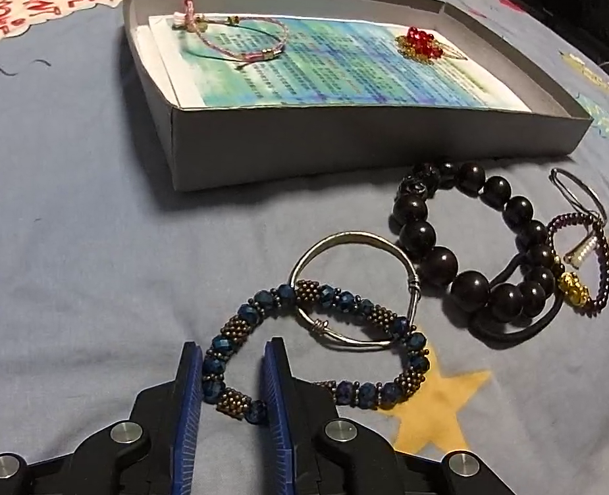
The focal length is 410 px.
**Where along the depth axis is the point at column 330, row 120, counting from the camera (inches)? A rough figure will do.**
6 inches

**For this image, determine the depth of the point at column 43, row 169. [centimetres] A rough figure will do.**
14 centimetres

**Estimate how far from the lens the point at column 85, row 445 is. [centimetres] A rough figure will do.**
6 centimetres

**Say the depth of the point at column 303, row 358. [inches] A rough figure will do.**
5 inches

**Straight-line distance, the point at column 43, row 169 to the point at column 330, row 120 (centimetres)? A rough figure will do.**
12 centimetres

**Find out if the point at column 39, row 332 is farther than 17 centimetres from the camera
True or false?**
false

